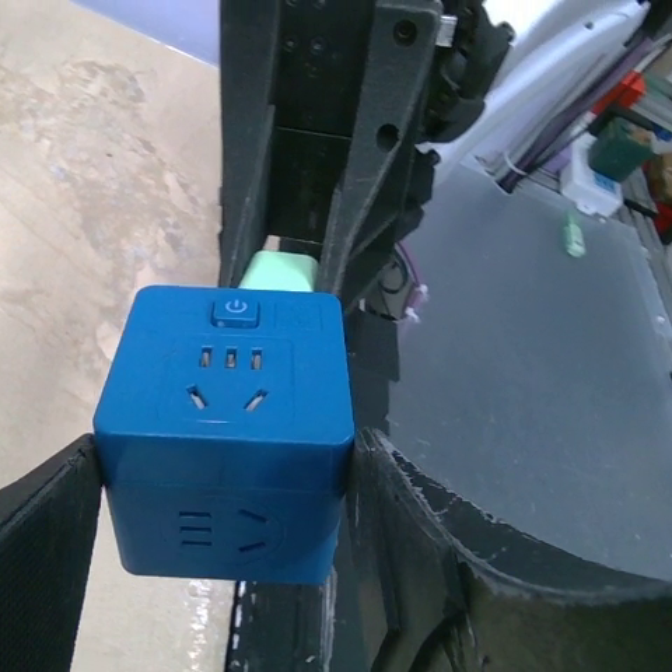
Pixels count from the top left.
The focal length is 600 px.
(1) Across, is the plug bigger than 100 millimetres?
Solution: No.
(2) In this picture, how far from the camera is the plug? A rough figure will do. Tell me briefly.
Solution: I'd say 132 millimetres.
